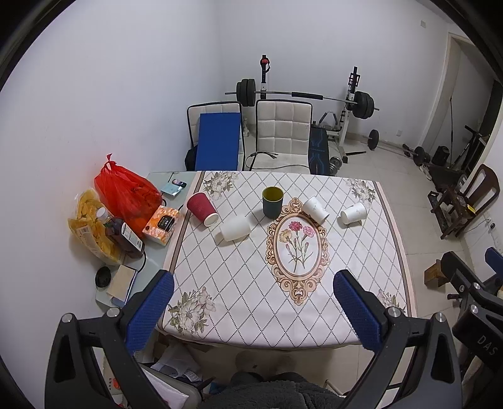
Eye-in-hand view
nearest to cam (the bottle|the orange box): the bottle
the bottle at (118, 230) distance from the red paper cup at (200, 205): 0.299 m
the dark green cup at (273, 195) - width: 0.065 m
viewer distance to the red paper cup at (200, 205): 0.655 m
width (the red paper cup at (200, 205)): 0.070 m
